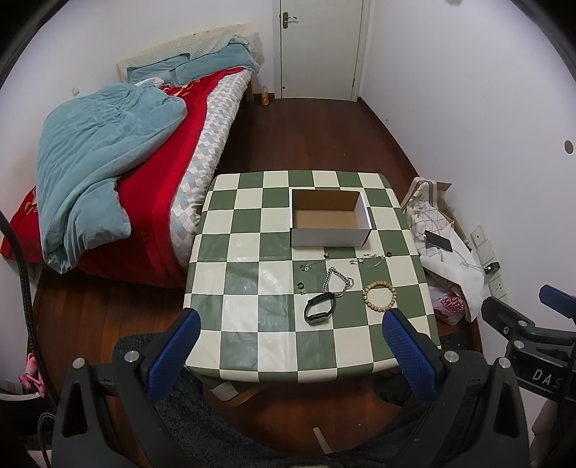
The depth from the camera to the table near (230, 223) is 0.560 m.
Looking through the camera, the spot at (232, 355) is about 0.387 m away.
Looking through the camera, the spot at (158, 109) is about 0.691 m away.
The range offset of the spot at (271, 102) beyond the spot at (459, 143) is 1.206 m.
